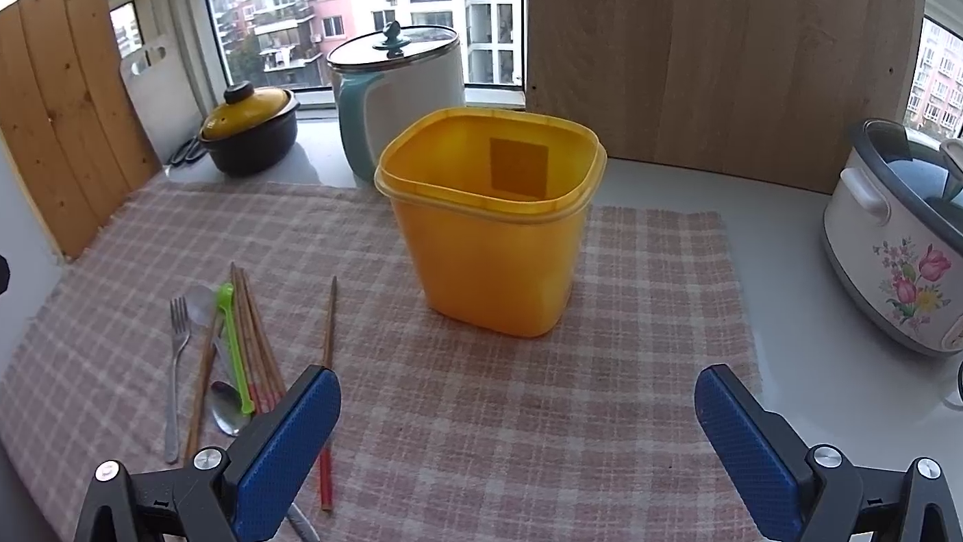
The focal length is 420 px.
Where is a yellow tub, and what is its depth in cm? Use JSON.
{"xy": [475, 168], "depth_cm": 35.1}
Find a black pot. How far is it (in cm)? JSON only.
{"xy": [243, 153], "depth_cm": 49.8}
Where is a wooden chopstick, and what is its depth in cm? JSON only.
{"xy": [209, 348], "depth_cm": 30.9}
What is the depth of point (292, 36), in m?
0.624
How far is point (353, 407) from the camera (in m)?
0.285
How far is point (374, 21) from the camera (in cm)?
59.9
